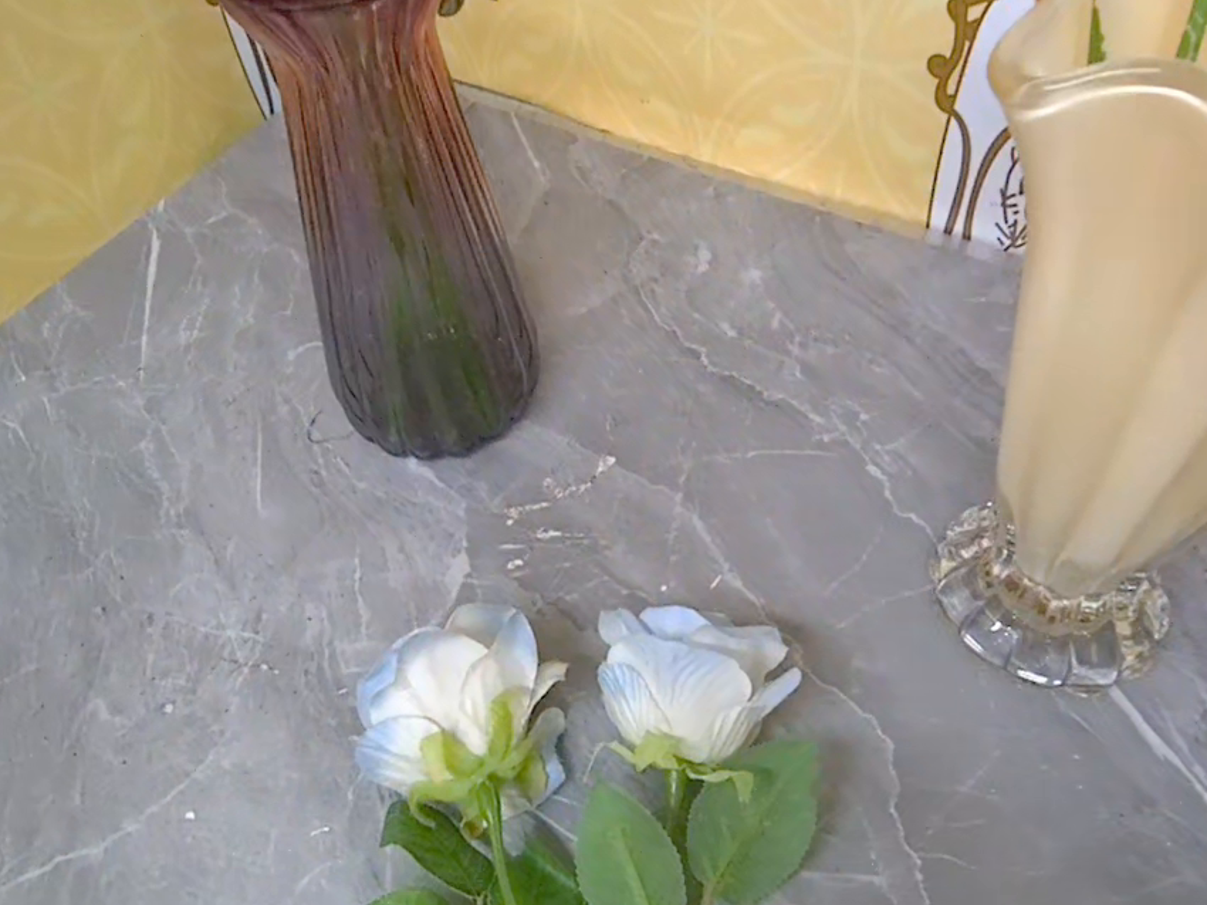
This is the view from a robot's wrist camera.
In this image, is the bloom seen at x=692, y=686 narrower than 5 in? Yes or no?
Yes
Could you figure out which of the bloom seen at x=692, y=686 and the purple-brown vase seen at x=426, y=331 is farther away?
The purple-brown vase
